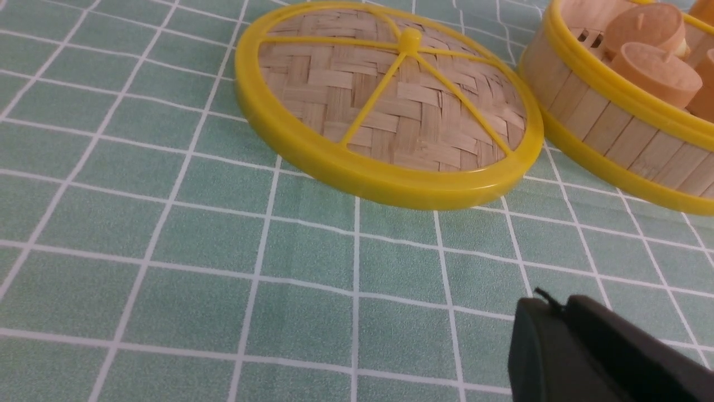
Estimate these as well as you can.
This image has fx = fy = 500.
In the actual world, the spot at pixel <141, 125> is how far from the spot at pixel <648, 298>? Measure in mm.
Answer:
Estimated: 309 mm.
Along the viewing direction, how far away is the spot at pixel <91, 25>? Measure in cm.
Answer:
Depth: 33.8 cm.
